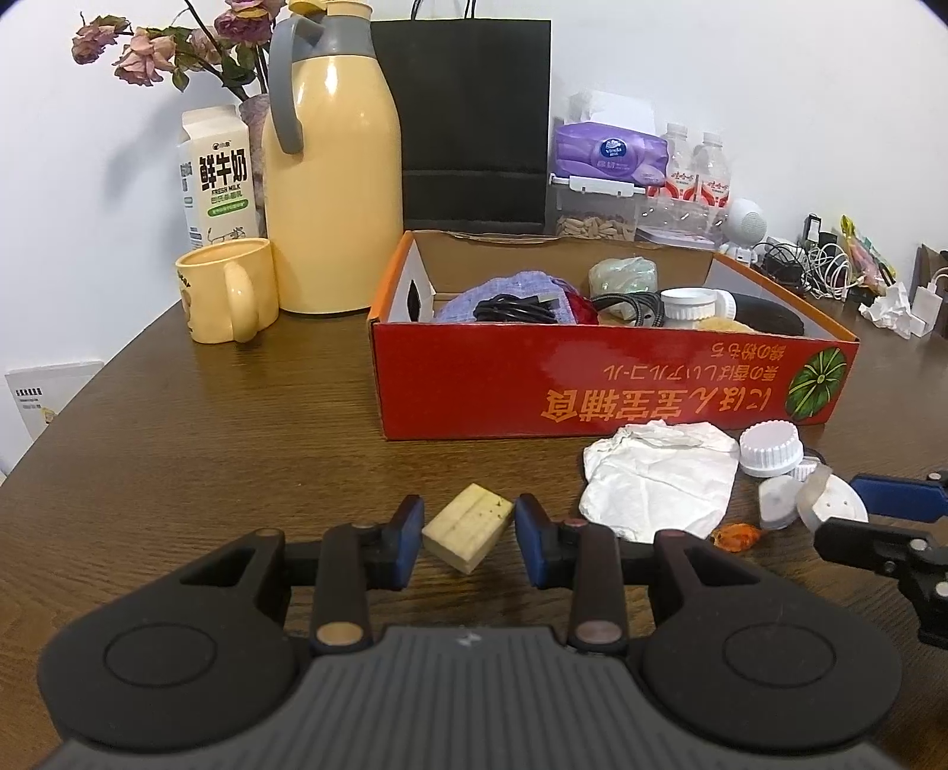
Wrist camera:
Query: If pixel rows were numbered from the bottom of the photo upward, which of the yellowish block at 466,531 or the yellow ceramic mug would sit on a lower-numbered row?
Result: the yellowish block
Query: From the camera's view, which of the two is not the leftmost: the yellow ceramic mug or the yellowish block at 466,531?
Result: the yellowish block
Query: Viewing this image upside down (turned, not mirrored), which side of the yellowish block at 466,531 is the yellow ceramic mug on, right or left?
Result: right
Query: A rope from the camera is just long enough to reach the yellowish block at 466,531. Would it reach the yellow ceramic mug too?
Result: no
